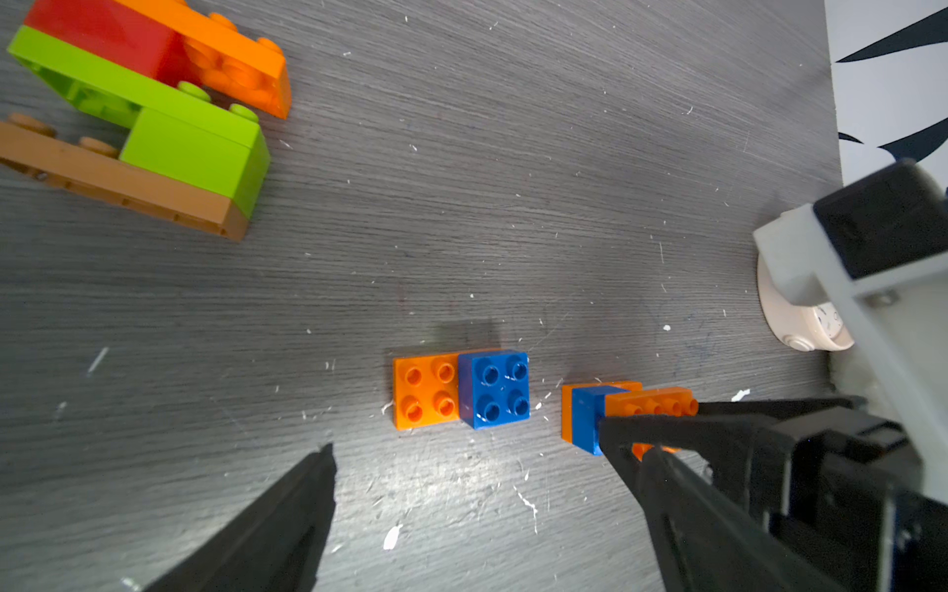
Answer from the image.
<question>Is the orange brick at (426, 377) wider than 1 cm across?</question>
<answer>Yes.</answer>
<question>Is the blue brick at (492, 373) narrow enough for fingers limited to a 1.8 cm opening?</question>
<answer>No.</answer>
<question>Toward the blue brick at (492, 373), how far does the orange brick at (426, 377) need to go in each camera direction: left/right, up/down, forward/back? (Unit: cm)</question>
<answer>3.3 right, 0.3 up, 0.5 back</answer>
